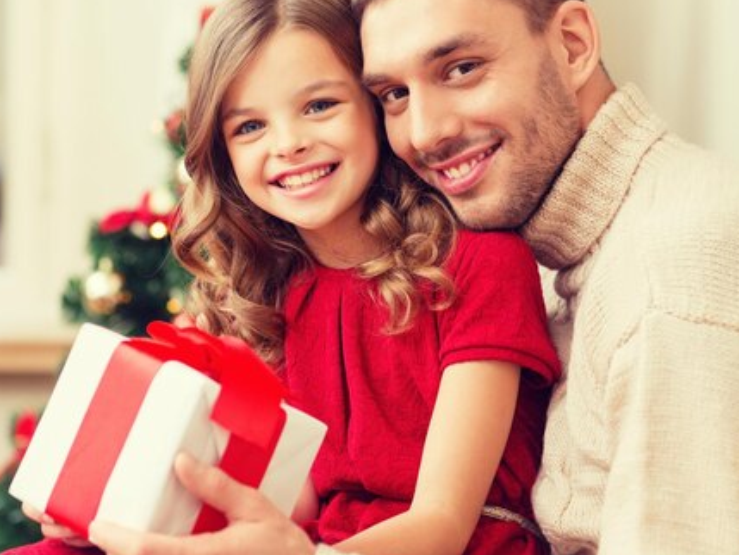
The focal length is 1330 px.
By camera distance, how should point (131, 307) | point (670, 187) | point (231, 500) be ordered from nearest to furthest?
point (231, 500)
point (670, 187)
point (131, 307)

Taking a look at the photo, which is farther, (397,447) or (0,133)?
(0,133)

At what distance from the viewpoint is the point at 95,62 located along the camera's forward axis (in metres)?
2.91

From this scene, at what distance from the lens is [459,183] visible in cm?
155

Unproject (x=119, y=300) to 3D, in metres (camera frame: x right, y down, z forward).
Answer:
(-0.43, 0.04, 2.28)

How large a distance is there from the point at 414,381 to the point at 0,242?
1.76 meters

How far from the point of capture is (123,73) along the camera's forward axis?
291cm

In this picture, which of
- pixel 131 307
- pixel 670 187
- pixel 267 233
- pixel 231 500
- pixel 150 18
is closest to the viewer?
pixel 231 500

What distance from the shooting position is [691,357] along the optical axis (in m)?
1.21

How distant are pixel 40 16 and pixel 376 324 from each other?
5.43 ft

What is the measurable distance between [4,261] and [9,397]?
351 millimetres

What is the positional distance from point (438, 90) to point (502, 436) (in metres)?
0.40

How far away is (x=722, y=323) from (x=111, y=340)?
57 cm

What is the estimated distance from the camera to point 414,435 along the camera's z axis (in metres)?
1.53

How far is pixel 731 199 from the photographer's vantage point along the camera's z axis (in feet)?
4.28

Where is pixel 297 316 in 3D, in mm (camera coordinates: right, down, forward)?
(-92, 49, 1688)

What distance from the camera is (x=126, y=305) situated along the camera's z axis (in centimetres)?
230

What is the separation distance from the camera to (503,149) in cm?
152

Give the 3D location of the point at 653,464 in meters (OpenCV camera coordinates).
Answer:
(0.25, 0.17, 1.20)

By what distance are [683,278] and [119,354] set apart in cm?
53

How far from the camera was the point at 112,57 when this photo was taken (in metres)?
2.91

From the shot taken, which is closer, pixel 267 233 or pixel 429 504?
pixel 429 504

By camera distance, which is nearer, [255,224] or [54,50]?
[255,224]
